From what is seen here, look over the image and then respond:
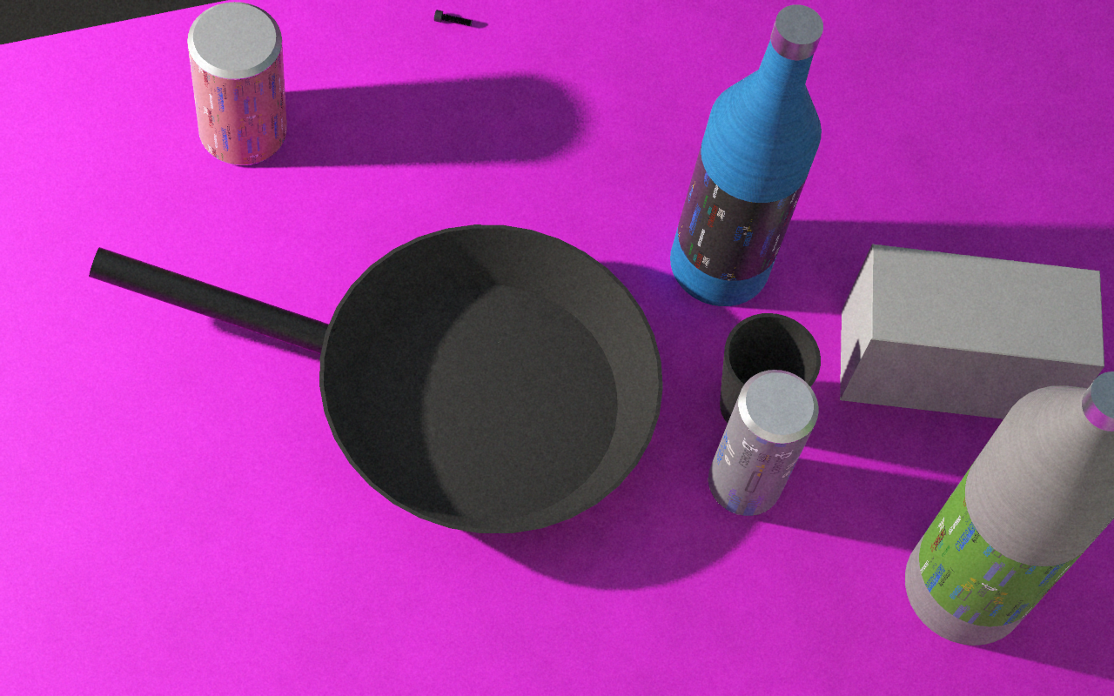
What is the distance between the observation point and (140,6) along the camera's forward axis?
8.629 ft

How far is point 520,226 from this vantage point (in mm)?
1502

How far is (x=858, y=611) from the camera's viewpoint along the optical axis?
1387 millimetres

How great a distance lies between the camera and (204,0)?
2.644 meters

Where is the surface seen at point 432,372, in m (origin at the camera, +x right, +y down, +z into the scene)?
(-0.089, 0.018, 1.436)

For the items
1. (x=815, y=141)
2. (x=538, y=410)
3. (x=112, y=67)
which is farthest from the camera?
(x=112, y=67)

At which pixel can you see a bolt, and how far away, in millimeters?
(451, 18), 1573 millimeters

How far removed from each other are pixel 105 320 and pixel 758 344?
1.534 feet

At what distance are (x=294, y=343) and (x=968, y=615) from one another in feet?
1.631

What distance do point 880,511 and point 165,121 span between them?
607 millimetres

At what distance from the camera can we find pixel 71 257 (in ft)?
4.776

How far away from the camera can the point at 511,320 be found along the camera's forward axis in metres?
1.461

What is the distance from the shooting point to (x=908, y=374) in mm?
1414

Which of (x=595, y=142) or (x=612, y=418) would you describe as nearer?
(x=612, y=418)

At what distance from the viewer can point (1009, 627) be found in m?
1.364

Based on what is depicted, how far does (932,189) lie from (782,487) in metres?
0.306

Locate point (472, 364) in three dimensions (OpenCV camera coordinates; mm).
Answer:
(-61, 12, 1441)

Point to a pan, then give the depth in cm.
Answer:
[466, 372], 143.8 cm

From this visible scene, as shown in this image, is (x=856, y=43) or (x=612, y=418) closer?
(x=612, y=418)
